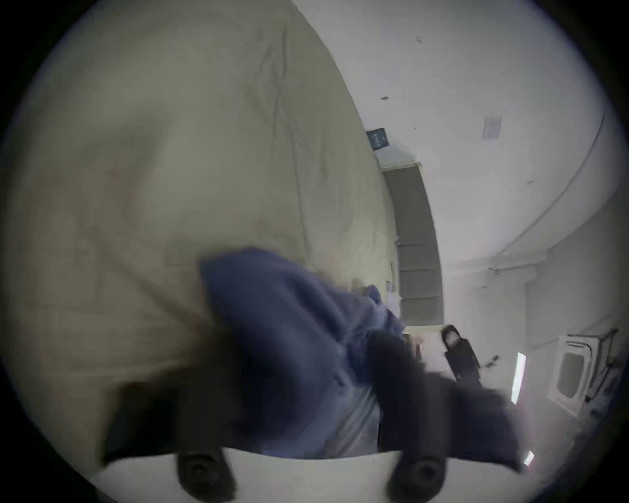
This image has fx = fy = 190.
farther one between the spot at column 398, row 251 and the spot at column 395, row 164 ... the spot at column 395, row 164
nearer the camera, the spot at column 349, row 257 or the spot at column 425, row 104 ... the spot at column 349, row 257
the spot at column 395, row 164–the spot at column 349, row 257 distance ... 1324 mm
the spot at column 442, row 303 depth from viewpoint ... 889 mm
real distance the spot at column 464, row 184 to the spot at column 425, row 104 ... 996 mm
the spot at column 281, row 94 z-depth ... 148 mm
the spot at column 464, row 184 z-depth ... 1330 mm
